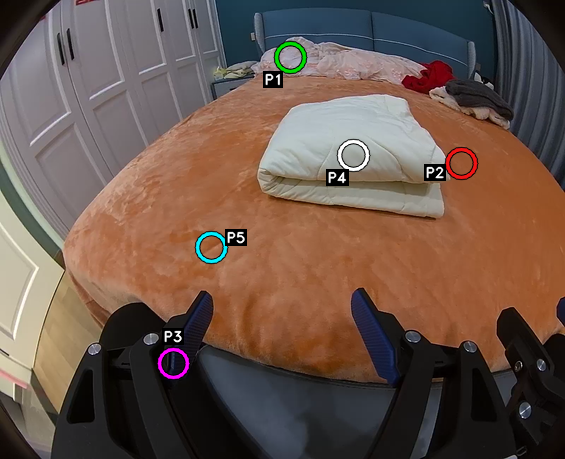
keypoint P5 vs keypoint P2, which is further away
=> Keypoint P2.
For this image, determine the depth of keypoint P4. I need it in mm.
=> ~236 millimeters.
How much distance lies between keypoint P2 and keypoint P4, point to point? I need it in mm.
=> ~368 millimeters.
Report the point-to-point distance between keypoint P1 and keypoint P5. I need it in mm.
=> ~1527 millimeters.
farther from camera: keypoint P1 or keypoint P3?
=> Keypoint P1.
